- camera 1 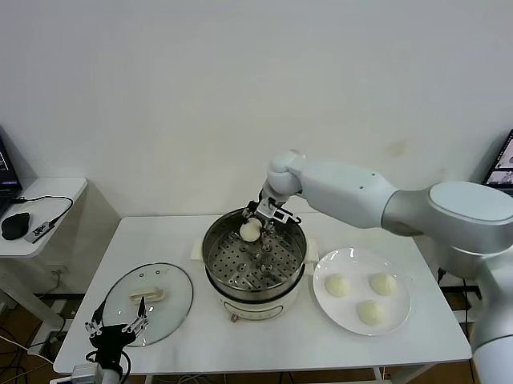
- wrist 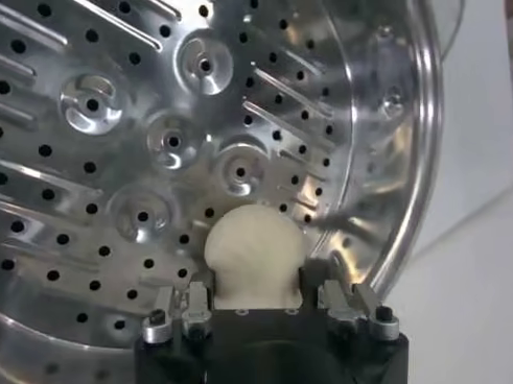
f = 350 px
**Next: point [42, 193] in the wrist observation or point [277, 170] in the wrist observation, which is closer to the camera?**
point [42, 193] in the wrist observation

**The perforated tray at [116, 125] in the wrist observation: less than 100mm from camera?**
nope

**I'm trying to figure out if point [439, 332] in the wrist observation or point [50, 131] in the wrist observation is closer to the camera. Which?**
point [50, 131] in the wrist observation

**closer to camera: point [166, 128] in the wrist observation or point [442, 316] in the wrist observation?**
point [166, 128] in the wrist observation

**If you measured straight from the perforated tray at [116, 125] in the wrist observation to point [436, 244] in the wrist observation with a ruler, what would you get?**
491mm

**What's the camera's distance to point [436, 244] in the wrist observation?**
524mm

